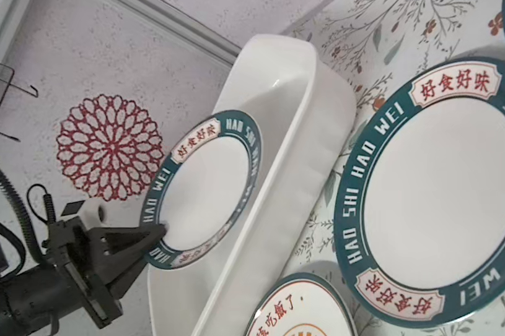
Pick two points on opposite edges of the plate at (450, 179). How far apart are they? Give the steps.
Physical size ~ 17.4 cm
Edges: (412, 326), (483, 58)
Size in pixels = sqrt((483 - 412)**2 + (326 - 58)**2) = 277 px
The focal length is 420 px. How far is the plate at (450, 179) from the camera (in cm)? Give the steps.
Distance from the camera = focal length * physical size / size in pixels = 420 * 17.4 / 277 = 26.4 cm
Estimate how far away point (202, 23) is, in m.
0.76
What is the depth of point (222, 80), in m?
0.82
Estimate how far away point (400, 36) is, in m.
0.40
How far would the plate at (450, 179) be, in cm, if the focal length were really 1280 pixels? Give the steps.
Distance from the camera = focal length * physical size / size in pixels = 1280 * 17.4 / 277 = 80.4 cm
